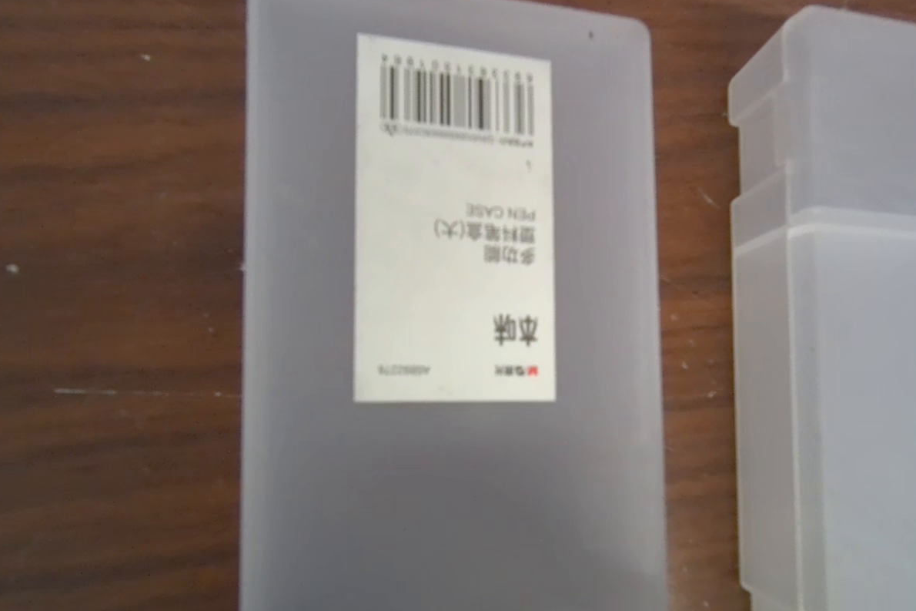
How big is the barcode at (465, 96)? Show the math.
Real size ≈ 2.6 cm
Endpoints: (380, 87), (534, 105)
Apparent size = √((534 − 380)² + (105 − 87)²) = 155 px
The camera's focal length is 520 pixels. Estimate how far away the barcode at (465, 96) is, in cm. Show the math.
Distance from the camera = focal length × real size / apparent size = 520 × 2.6 / 155 = 8.7 cm
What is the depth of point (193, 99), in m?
0.103
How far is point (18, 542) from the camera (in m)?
0.090
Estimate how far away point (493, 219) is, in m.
0.085
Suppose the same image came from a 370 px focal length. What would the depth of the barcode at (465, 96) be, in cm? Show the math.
Distance from the camera = focal length × real size / apparent size = 370 × 2.6 / 155 = 6.2 cm
